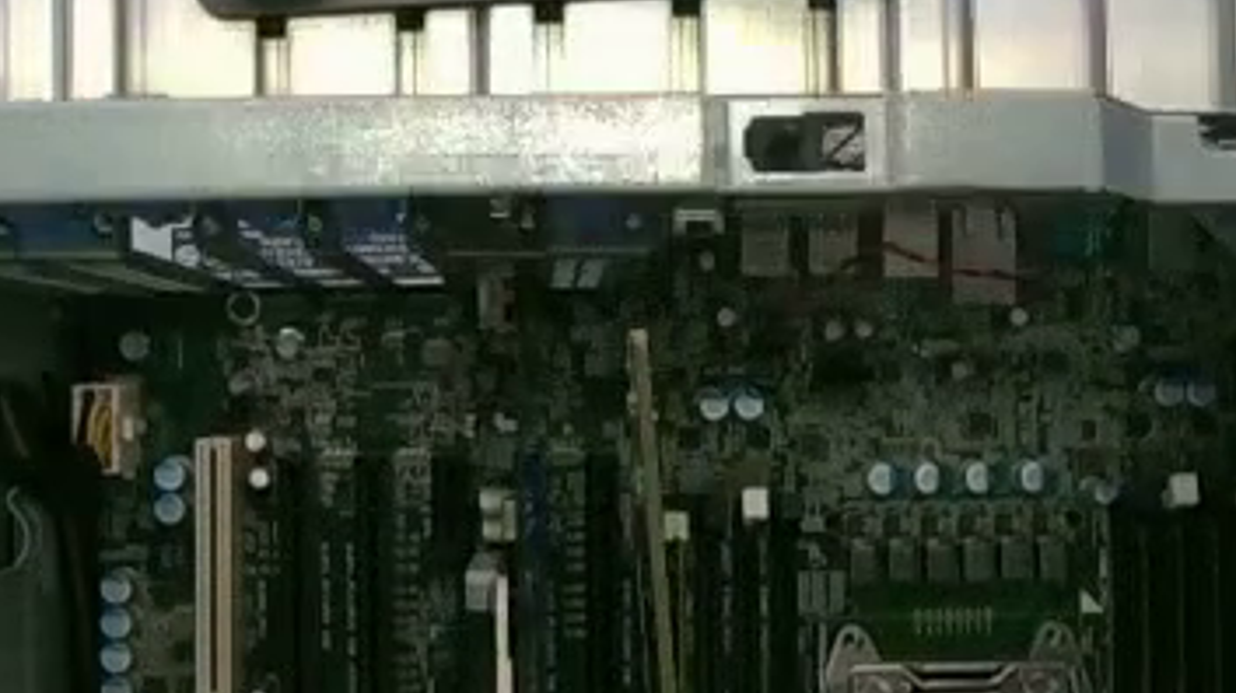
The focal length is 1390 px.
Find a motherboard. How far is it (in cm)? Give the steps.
Location: (372, 579)
Endpoints: (100, 630), (1113, 559)
Span in the image = √((1113 − 100)² + (630 − 559)²) = 1015 px
Actual span ≈ 27.3 cm
Depth = focal length × actual span / span in the image = 1390 × 27.3 / 1015 = 37.4 cm
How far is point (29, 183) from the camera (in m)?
0.224
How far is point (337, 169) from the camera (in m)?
0.225
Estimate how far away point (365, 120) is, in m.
0.226
